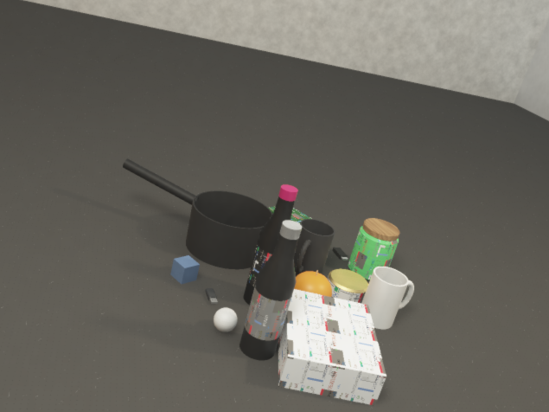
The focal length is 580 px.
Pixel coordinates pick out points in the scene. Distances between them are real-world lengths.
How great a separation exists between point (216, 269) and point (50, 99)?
3.378 ft

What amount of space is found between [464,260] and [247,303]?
681 mm

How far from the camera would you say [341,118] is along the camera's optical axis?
2.576 m

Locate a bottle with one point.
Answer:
(271,297)

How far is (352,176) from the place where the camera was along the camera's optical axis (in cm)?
188.3

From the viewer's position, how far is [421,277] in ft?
4.403

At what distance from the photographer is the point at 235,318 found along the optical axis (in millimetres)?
967

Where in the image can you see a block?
[185,269]

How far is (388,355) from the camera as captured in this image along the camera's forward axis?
1.032 m

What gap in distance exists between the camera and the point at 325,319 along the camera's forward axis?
3.204ft

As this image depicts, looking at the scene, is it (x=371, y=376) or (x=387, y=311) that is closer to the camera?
(x=371, y=376)

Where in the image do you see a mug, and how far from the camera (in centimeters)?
(386, 295), 107.3 centimeters

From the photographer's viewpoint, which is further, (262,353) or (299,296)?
(299,296)

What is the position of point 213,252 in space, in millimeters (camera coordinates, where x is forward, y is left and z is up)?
(1153, 121, -91)

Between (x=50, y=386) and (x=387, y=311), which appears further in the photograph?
(x=387, y=311)

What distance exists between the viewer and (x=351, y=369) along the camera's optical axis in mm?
874

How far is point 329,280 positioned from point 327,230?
110 millimetres

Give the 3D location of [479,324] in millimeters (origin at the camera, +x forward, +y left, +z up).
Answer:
(1211, -425, -245)

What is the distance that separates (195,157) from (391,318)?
2.689 feet

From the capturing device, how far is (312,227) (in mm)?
1228

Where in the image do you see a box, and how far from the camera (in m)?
(330, 349), 0.905 m
